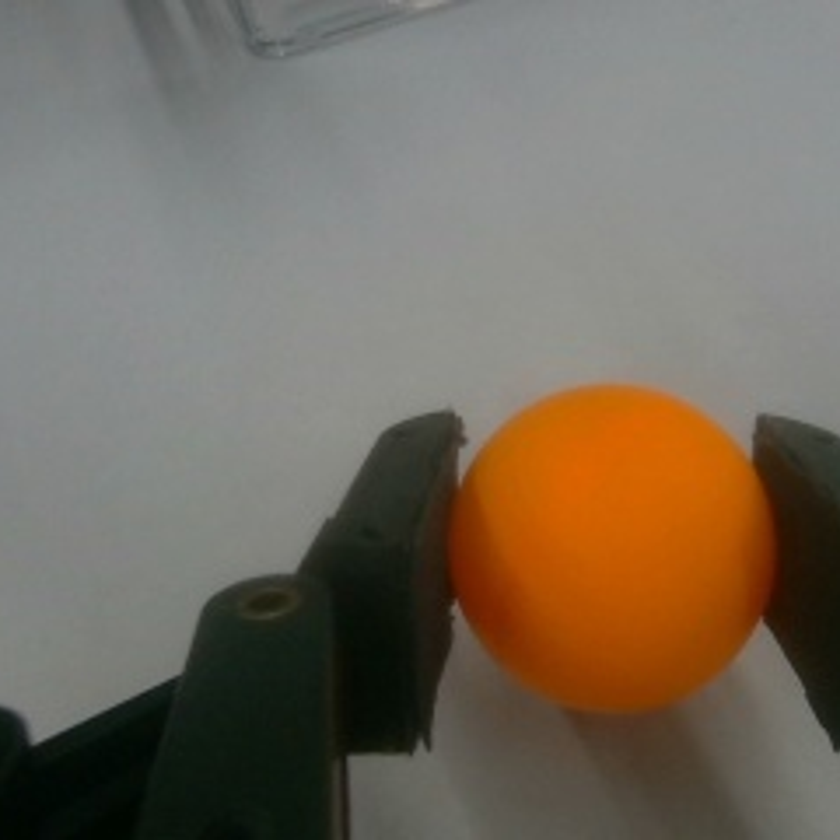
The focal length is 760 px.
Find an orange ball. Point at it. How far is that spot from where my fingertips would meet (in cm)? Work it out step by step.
Where the fingertips would meet: pixel (594, 464), depth ≈ 11.2 cm
Orange ball: pixel (610, 533), depth ≈ 7.5 cm
Forward = object depth − fingertip depth = 7.5 − 11.2 = -3.7 cm
Right of the fingertips ≈ -0.1 cm
Down from the fingertips ≈ 0.5 cm
Distance = √(forward² + right² + down²) = √((-3.7)² + (-0.1)² + 0.5²) = 3.7 cm
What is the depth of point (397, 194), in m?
0.176
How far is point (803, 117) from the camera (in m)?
0.186
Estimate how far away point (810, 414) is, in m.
0.147
